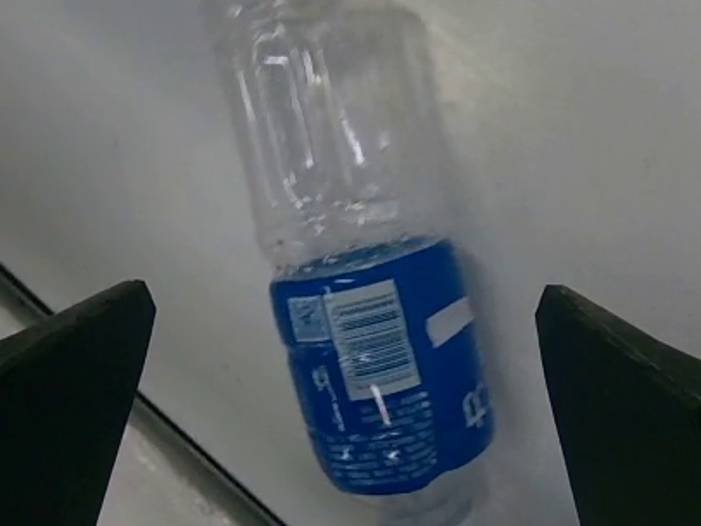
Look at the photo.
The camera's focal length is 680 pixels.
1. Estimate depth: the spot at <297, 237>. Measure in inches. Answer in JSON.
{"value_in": 10.4}
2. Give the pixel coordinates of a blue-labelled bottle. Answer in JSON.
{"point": [380, 354]}
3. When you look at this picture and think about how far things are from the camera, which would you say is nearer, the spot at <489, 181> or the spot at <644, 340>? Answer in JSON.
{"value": "spot at <644, 340>"}
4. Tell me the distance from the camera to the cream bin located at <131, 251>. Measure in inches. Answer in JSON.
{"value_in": null}
